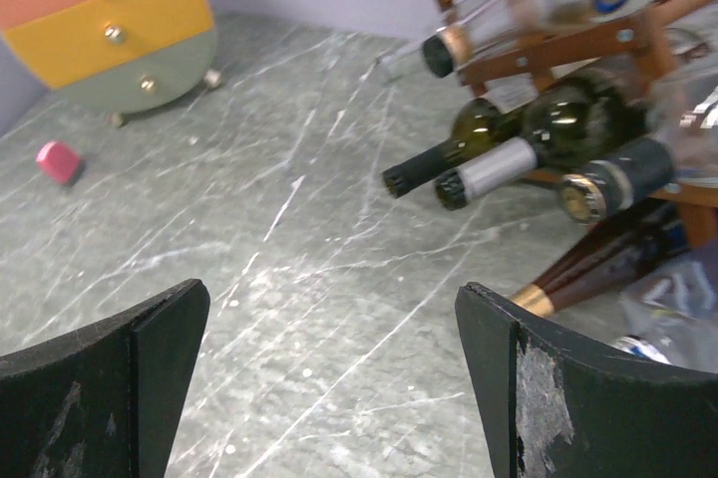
**Is the rack located at 629,35 sitting left or right of the fingertips?**
Looks like right.

**Let me know the depth of the dark green wine bottle located at 485,126. Report lengths in meters.**
That's 0.400 m.

**Should you shift left or right to be lined up with the gold-foiled wine bottle located at 634,241?**
I'm going with right.

**What's the horizontal offset of the dark green wine bottle located at 485,126 from the tool tip in this view, in meters?**
Looks like 0.132 m to the right.

**What's the approach-axis offset to the rack located at 629,35 from the fingertips, in meters?**
Approximately 0.178 m.

**how far ahead of the gripper tips is the gold-foiled wine bottle located at 634,241 along its axis
Report lengths in meters.**
About 0.132 m along the axis.

